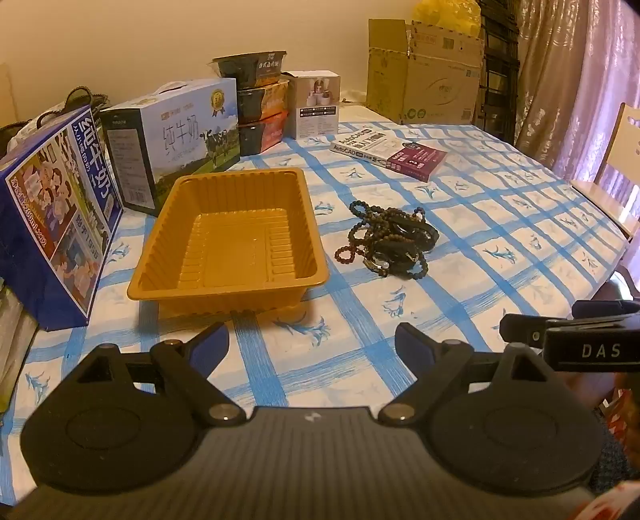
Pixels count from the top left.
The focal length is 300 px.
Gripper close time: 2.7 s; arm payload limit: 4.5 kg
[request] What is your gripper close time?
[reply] 2.7 s
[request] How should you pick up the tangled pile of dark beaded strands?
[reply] Grasp the whole bundle gently and lift it slowly so that no strand snags or snaps.
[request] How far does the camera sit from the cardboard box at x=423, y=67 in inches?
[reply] 32.7 in
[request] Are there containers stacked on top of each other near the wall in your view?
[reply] Yes, several plastic containers are stacked up there.
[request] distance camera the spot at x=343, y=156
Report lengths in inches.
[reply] 26.8 in
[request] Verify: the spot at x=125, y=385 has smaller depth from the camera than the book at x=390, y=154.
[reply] yes
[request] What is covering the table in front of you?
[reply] A blue and white checked tablecloth
